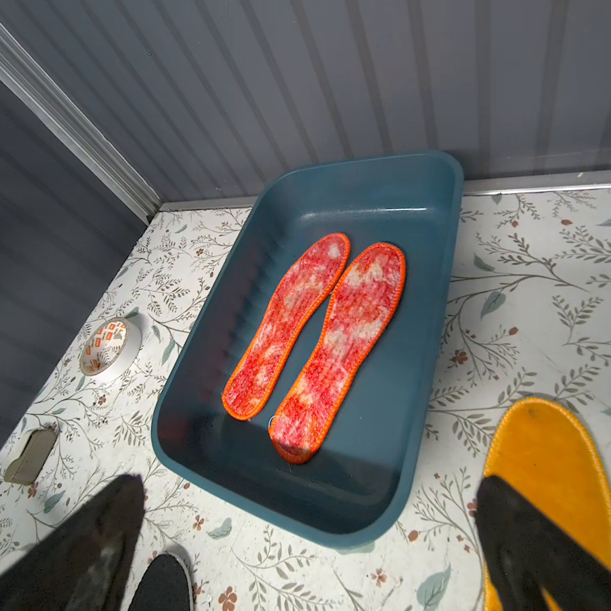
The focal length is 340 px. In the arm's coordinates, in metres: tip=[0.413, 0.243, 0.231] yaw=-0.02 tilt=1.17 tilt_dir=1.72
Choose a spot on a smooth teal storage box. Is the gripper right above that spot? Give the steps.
Smooth teal storage box: pixel (366, 212)
Spot straight below the gripper: (426, 557)
Offset right in the image ≈ -0.004 m
Offset up in the image ≈ 0.336 m
Image right, in the arm's axes = (cos(yaw), sin(yaw)) = (cos(-0.02), sin(-0.02)) = (1.000, -0.020)
Image up, in the arm's axes = (-sin(yaw), cos(yaw)) = (0.020, 1.000)
Move = offset right * image right + offset up * image up = -0.004 * (1.000, -0.020) + 0.336 * (0.020, 1.000) = (0.003, 0.336) m
New position = tip + move = (0.413, 0.243) + (0.003, 0.336) = (0.416, 0.579) m
Distance to move = sqrt(0.003^2 + 0.336^2) = 0.336 m
Lined up (within 0.02 m)? 0.336 >= 0.02, so no
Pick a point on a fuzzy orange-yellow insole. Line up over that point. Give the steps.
Fuzzy orange-yellow insole: pixel (546, 454)
Spot straight below the gripper: (426, 557)
Offset right in the image ≈ 0.098 m
Offset up in the image ≈ 0.055 m
Image right, in the arm's axes = (cos(yaw), sin(yaw)) = (cos(-0.02), sin(-0.02)) = (1.000, -0.020)
Image up, in the arm's axes = (-sin(yaw), cos(yaw)) = (0.020, 1.000)
Move = offset right * image right + offset up * image up = 0.098 * (1.000, -0.020) + 0.055 * (0.020, 1.000) = (0.099, 0.053) m
New position = tip + move = (0.413, 0.243) + (0.099, 0.053) = (0.512, 0.296) m
Distance to move = sqrt(0.099^2 + 0.053^2) = 0.112 m
Already lined up (within 0.02 m)? 0.112 >= 0.02, so no
